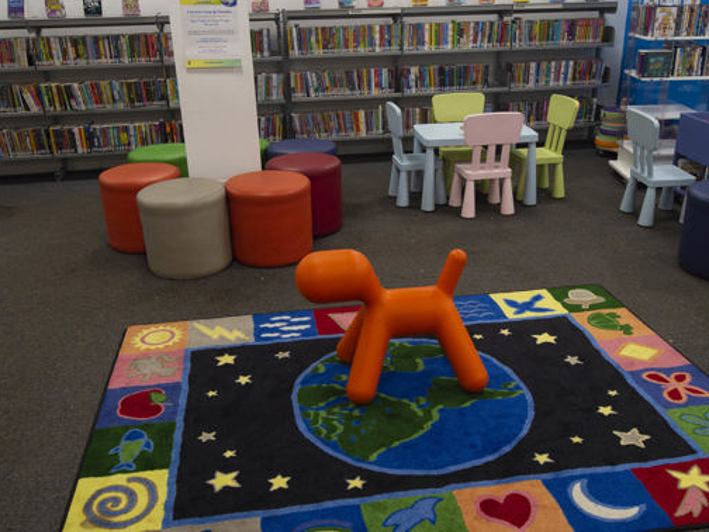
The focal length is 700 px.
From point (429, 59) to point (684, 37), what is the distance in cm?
238

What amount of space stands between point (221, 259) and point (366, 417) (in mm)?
1879

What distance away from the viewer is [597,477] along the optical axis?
259cm

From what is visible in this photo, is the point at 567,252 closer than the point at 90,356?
No

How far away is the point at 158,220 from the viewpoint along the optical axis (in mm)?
4257

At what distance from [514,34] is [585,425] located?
15.8 feet

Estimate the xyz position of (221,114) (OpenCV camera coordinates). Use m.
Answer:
(-0.89, -1.01, 4.71)

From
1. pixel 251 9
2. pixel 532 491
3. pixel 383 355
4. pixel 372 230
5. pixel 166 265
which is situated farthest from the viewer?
pixel 251 9

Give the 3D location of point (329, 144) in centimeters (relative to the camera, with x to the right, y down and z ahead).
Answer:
(-19, -97, 557)

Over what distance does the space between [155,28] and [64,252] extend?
9.02 ft

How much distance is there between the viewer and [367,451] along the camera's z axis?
2783mm

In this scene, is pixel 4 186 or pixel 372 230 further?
pixel 4 186

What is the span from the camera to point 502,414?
9.78 feet

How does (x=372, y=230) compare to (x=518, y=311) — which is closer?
(x=518, y=311)

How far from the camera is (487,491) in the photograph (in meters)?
2.55

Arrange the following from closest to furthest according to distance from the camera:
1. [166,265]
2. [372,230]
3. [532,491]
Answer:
[532,491] < [166,265] < [372,230]

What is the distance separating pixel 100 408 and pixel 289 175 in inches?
82.8

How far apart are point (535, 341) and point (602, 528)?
1.30 metres

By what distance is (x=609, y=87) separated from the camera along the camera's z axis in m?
7.41

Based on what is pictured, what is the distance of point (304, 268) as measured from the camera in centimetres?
289

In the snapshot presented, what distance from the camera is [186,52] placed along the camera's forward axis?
14.7 feet

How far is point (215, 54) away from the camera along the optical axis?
453 centimetres

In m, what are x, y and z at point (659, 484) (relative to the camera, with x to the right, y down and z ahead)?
(1.13, 0.81, 2.55)
